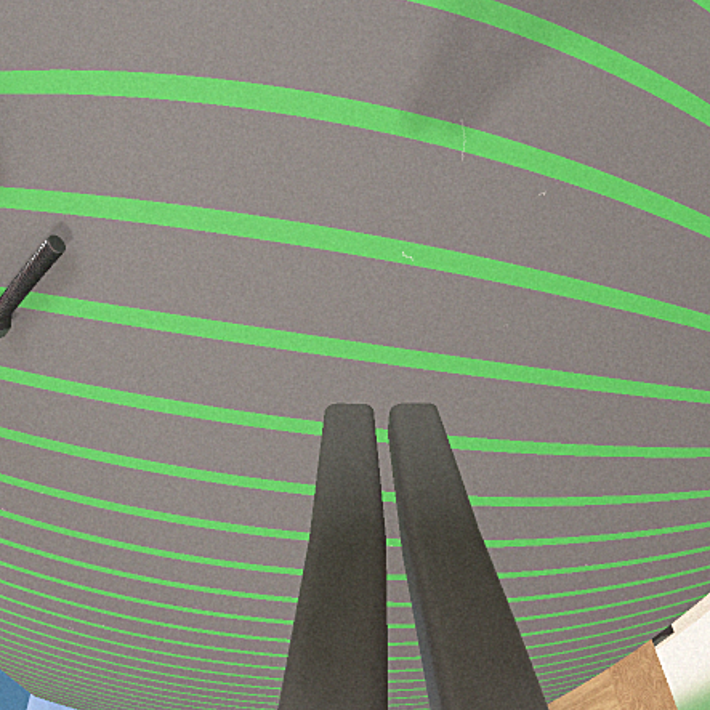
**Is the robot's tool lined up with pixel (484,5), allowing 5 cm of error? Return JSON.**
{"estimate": false}

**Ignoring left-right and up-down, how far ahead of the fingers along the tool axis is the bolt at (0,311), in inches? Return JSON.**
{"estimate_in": 3.5}

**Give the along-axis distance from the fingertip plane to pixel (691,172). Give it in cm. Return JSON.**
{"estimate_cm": 11.0}

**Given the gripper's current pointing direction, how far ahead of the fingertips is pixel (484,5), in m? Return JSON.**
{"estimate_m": 0.106}

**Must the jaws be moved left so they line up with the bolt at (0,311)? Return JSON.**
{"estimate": true}

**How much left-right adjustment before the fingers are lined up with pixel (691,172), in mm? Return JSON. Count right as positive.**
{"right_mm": 156}

